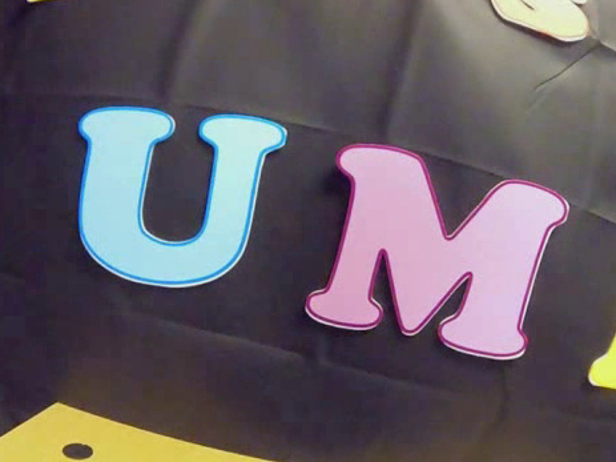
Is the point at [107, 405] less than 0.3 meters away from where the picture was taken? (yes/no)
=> no
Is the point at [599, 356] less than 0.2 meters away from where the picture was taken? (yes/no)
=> no
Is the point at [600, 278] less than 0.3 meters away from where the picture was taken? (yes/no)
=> no
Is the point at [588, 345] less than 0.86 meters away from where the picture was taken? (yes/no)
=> yes
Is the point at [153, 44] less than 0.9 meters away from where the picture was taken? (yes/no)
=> yes
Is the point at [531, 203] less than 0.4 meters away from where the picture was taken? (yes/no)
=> no
